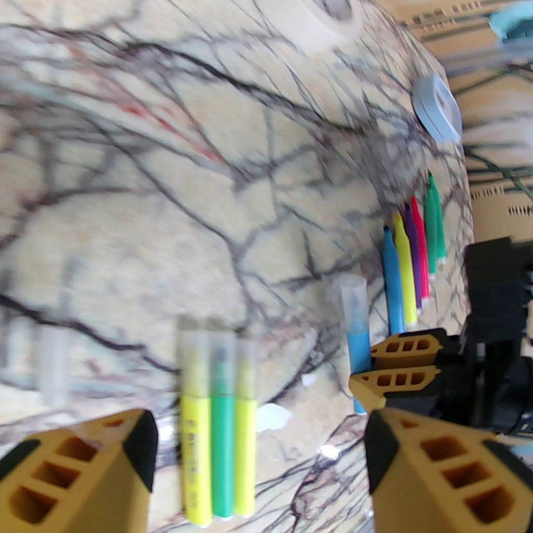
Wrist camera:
(1) To push the green marker at (224, 343) closer to the yellow marker at (403, 245), which way in the camera image should the gripper shove it, left or right?
Solution: right
(2) Which of the green marker at (224, 343) or the yellow marker at (403, 245) has the larger y coordinate if y increases upward in the image?
Solution: the yellow marker
(3) If a reach ended at the yellow marker at (403, 245) instead of the translucent pen cap at (248, 354), which way must the arm go to fix it, right or left?
Solution: left
(4) Reading the image line by line, starting at the top like a page of text, which of the green marker at (224, 343) or the yellow marker at (403, 245) comes later?
Solution: the green marker
(5) Were both items moved onto the same ray from the camera without changing their distances, which would be the occluded one, the yellow marker at (403, 245) or the green marker at (224, 343)?
Solution: the yellow marker
